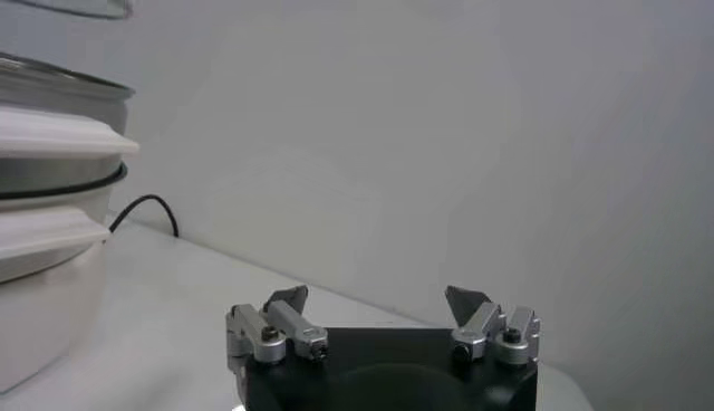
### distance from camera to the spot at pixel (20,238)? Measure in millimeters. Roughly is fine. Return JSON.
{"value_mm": 200}

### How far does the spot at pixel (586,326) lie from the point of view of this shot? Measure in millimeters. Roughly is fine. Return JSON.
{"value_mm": 483}

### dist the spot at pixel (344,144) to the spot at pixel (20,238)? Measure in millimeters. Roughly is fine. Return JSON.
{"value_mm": 376}

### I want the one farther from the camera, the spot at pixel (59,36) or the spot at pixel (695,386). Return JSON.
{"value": "spot at pixel (59,36)"}

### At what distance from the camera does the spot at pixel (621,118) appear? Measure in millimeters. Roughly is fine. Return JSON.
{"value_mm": 438}

